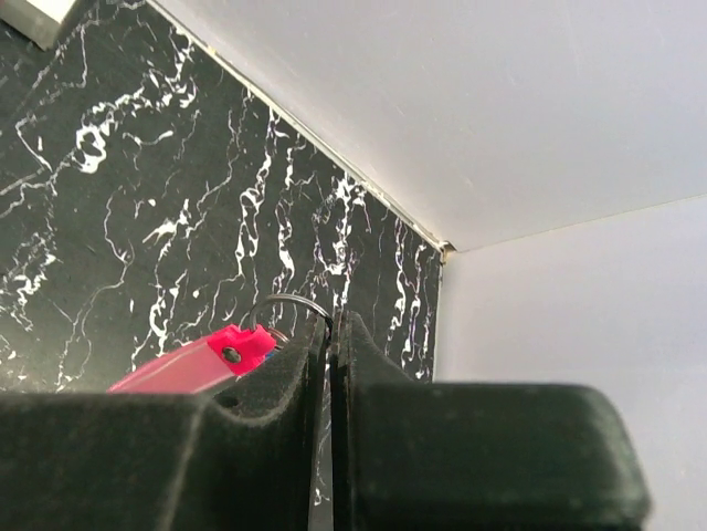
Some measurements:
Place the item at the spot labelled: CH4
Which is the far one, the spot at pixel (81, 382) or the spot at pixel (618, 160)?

The spot at pixel (618, 160)

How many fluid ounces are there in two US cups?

16 fluid ounces

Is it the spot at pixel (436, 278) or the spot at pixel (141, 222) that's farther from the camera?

The spot at pixel (436, 278)

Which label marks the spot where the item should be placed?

The item should go at the spot labelled CH4.

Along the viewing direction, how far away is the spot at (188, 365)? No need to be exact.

16 centimeters

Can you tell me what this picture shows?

A dark gripper reaches over a black marble-patterned surface beside white walls, with a pinkish-red object that has a metal-rimmed hole near its fingertips.

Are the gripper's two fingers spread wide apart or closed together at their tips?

Closed together, or nearly so

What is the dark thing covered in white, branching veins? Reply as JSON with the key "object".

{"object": "marble-patterned surface"}

